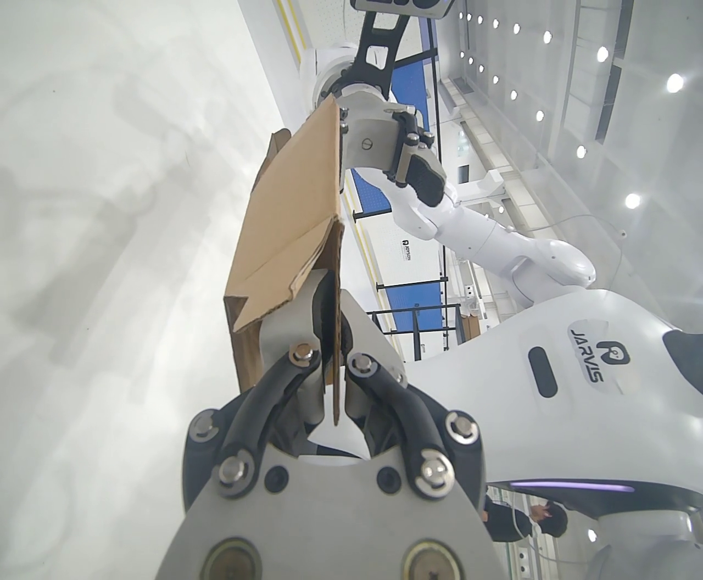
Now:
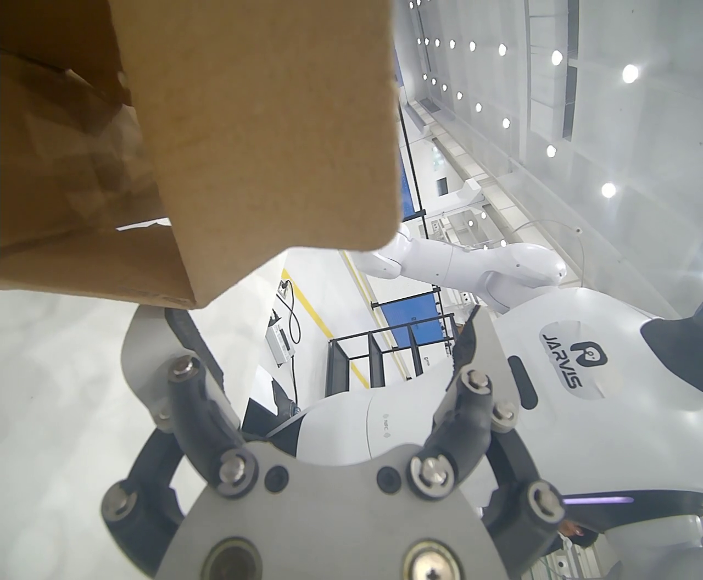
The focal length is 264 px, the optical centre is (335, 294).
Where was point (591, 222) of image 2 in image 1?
[609, 230]
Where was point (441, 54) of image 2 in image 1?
[483, 32]
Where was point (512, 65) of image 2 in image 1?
[555, 55]
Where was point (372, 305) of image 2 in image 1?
[377, 287]
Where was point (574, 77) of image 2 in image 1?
[617, 78]
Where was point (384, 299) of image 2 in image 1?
[390, 282]
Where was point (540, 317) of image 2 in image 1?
[569, 313]
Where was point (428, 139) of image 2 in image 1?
[456, 122]
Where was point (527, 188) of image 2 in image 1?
[550, 186]
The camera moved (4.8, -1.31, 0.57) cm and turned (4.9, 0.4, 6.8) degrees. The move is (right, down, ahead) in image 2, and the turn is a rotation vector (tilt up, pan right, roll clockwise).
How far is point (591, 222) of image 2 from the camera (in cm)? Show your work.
Match in image 1: (609, 230)
Lens distortion: too large to triangulate
Estimated depth ≈ 377.9 cm
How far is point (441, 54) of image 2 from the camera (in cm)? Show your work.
Match in image 1: (483, 32)
Lens distortion: too large to triangulate
Estimated depth ≈ 535.5 cm
